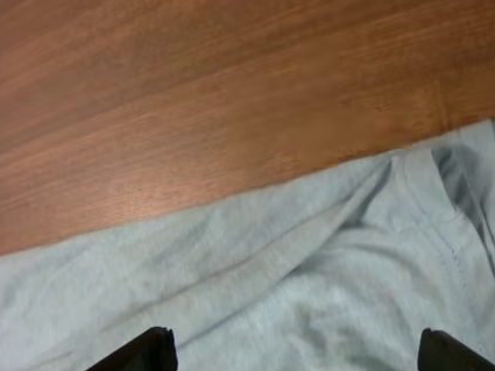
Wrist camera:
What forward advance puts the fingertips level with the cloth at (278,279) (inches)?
4.2 in.

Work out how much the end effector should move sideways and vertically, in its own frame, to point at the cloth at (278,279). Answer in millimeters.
Left by 11 mm / down by 54 mm.

